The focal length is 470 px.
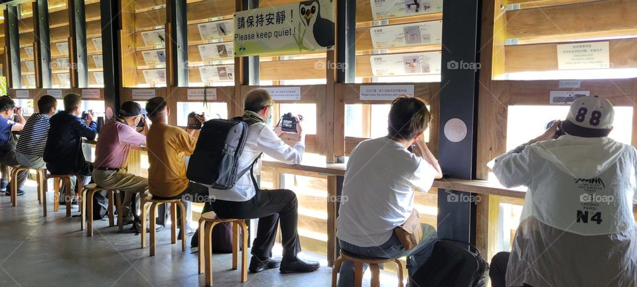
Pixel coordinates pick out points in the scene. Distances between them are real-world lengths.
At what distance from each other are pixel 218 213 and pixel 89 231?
1775 millimetres

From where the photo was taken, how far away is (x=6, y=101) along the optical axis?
5188mm

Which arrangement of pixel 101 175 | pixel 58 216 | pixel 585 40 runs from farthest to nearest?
pixel 58 216, pixel 101 175, pixel 585 40

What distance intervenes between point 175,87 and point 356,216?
8.88ft

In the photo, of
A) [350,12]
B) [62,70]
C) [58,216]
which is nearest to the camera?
[350,12]

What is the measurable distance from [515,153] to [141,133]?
325 cm

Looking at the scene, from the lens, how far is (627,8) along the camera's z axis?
91.0 inches

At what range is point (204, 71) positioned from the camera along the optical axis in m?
4.26

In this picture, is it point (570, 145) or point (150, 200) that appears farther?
point (150, 200)

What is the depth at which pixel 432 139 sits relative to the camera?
9.41ft

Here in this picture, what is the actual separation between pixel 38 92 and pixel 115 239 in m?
3.22

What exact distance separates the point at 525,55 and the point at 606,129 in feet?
3.07

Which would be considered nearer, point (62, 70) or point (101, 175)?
point (101, 175)

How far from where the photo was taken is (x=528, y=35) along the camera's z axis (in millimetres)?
2600

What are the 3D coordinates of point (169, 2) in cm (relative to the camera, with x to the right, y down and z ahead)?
(-134, -126, 426)

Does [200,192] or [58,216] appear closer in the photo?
[200,192]

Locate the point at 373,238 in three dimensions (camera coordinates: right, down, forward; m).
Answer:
(0.25, 0.44, 2.18)

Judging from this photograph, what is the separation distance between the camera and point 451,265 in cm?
245

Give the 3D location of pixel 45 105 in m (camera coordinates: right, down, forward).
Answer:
(-2.77, -0.38, 4.81)

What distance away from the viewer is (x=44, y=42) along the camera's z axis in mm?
5938

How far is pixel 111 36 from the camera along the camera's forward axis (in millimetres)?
4809

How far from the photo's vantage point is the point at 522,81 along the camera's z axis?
2.53m

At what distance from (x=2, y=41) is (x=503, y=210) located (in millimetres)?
7331
